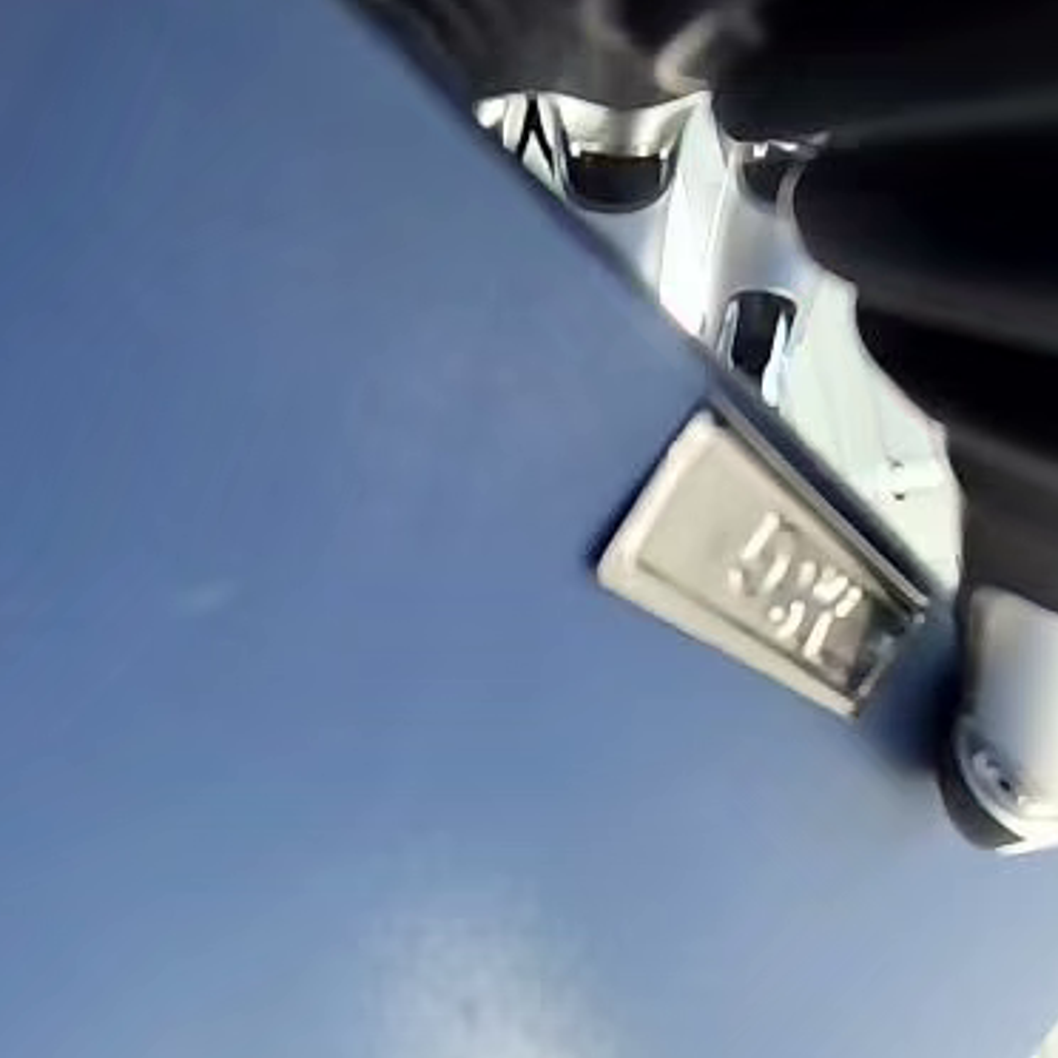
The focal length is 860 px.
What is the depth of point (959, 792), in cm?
10.8
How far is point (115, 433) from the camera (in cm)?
5.9
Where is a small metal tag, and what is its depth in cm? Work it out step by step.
Location: (769, 573)
Edge pixels: (715, 646), (820, 498)
Span in the image = √((820 − 715)² + (646 − 498)²) = 181 px
Physical span ≈ 1.8 cm
Depth = focal length × physical span ÷ span in the image = 860 × 1.8 ÷ 181 = 8.6 cm
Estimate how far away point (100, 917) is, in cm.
6.8
